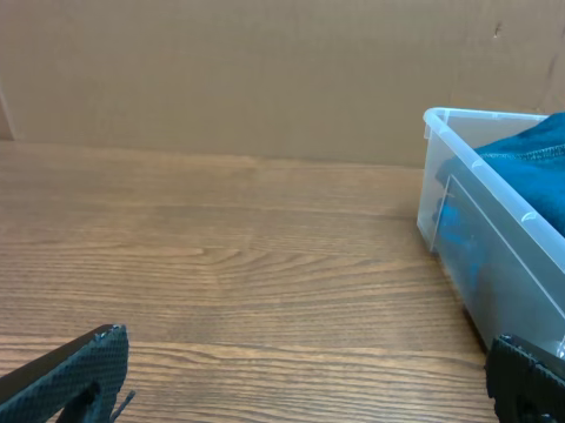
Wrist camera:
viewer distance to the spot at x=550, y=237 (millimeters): 205
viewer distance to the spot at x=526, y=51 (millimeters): 525
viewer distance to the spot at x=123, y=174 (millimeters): 543
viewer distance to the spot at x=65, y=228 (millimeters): 426
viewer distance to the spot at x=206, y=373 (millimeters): 276
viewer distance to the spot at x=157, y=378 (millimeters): 271
